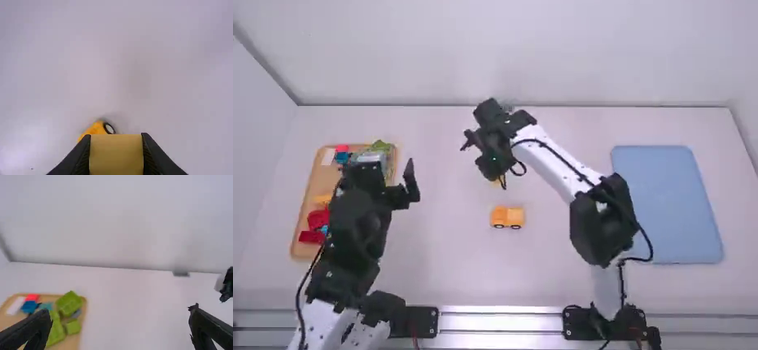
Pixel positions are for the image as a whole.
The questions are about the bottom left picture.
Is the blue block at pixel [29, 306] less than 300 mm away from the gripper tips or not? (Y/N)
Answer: N
